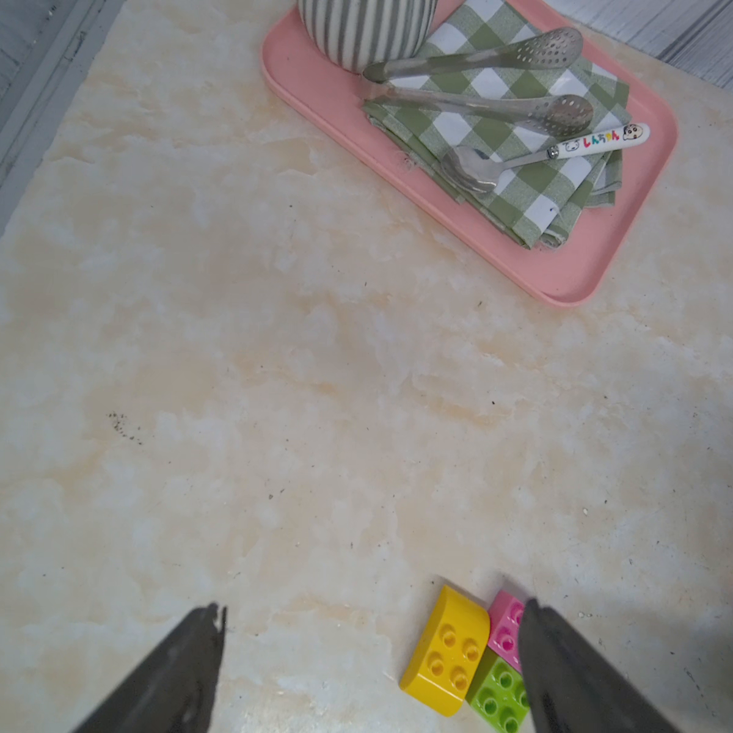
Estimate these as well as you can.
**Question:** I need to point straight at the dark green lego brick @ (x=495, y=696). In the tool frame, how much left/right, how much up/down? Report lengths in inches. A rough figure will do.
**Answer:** Right by 3 in, down by 7 in

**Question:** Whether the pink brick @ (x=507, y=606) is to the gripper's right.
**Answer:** Yes

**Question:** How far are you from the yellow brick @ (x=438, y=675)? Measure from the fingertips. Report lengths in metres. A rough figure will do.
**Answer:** Approximately 0.18 m

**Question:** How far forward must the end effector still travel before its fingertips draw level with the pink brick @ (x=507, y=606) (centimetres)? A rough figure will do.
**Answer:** Approximately 11 cm

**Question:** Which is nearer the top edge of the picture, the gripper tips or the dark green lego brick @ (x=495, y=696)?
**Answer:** The gripper tips

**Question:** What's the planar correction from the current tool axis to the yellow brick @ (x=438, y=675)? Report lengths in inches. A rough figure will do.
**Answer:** Right by 2 in, down by 6 in

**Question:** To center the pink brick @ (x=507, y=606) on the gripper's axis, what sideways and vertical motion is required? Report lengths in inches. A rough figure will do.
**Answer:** Right by 4 in, down by 5 in

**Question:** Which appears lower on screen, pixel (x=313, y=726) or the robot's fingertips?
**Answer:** Pixel (x=313, y=726)

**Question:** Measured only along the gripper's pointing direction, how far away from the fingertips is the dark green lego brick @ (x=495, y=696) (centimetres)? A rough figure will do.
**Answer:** Approximately 8 cm

